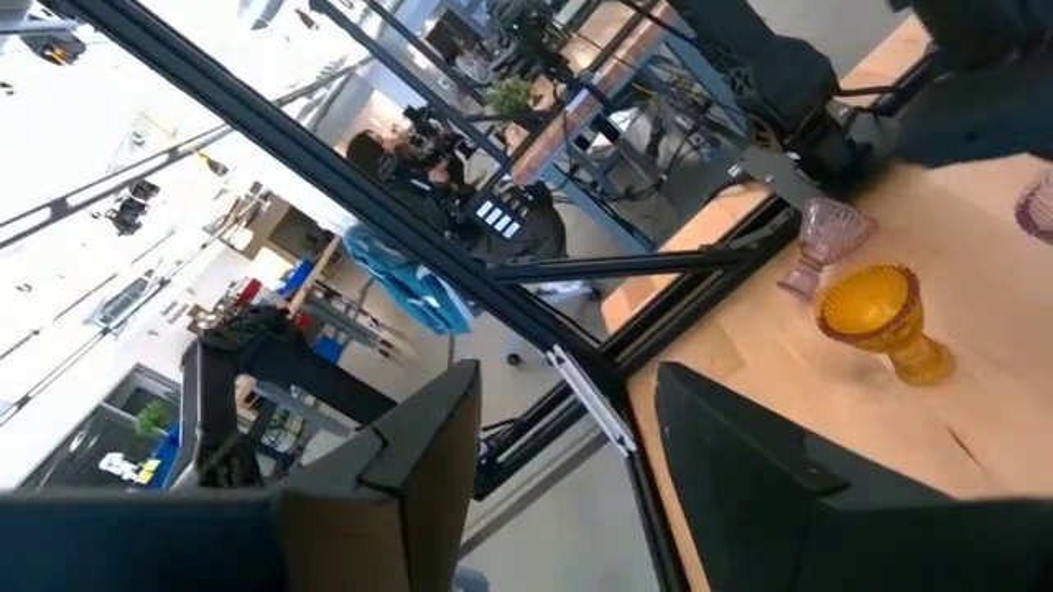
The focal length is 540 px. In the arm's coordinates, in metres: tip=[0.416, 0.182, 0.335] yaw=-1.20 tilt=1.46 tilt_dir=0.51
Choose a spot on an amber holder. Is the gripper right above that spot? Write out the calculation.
Amber holder: pixel (871, 313)
Where the gripper would land: below the picture
Offset right in the picture ≈ 0.048 m
Offset up in the picture ≈ 0.224 m
Picture right, in the arm's axes = (cos(yaw), sin(yaw)) = (cos(-1.20), sin(-1.20)) = (0.362, -0.932)
Picture up, in the arm's axes = (-sin(yaw), cos(yaw)) = (0.932, 0.362)
Move = offset right × picture right + offset up × picture up = 0.048 × (0.362, -0.932) + 0.224 × (0.932, 0.362) = (0.226, 0.036) m
Goal = tip + move = (0.416, 0.182) + (0.226, 0.036) = (0.642, 0.218) m
Distance to move = √(0.226² + 0.036²) = 0.229 m
Lined up (within 0.02 m)? 0.229 ≥ 0.02, so no
